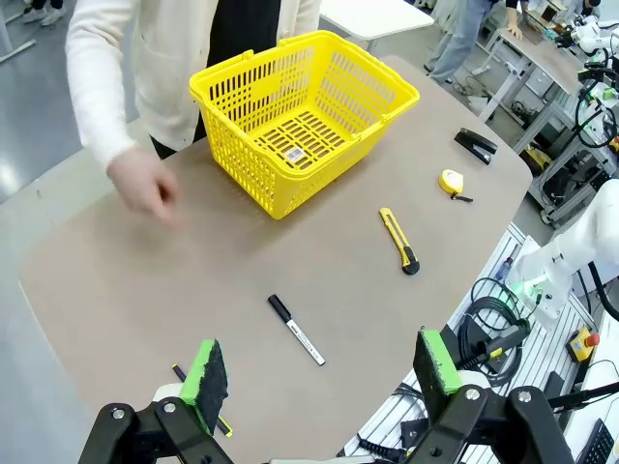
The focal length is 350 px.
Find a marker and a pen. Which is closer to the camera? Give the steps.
Marker: pixel (274, 299), depth ≈ 55.3 cm
Pen: pixel (175, 366), depth ≈ 47.0 cm
Depths: 47.0 < 55.3
Closer: pen
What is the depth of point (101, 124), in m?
0.422
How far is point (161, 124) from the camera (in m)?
0.686
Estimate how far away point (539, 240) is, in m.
2.093
